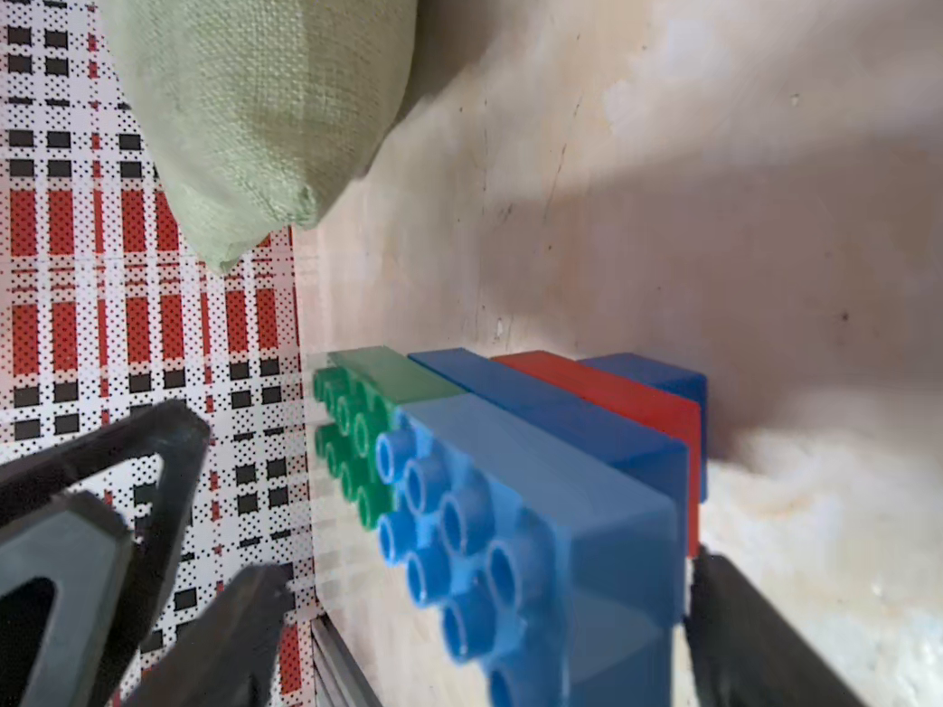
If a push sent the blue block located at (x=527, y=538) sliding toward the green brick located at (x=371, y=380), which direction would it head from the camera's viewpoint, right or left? Left.
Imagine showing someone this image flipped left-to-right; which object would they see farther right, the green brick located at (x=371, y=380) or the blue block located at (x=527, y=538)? The green brick.
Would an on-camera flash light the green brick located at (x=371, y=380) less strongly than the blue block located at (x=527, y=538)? Yes.
